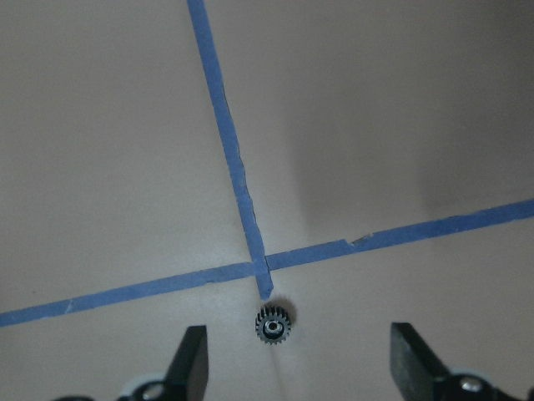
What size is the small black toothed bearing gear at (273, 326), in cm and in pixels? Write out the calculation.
Actual span ≈ 2.3 cm
Endpoints: (273, 306), (273, 343)
Span in the image = 343 - 306 = 37 px
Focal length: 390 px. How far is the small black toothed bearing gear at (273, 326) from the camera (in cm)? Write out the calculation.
Distance from the camera = focal length × actual span / span in the image = 390 × 2.3 / 37 = 24.2 cm
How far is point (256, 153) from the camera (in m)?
0.233
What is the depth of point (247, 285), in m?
0.246
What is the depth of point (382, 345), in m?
0.239
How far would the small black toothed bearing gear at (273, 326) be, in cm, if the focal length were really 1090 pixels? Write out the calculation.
Distance from the camera = focal length × actual span / span in the image = 1090 × 2.3 / 37 = 67.8 cm
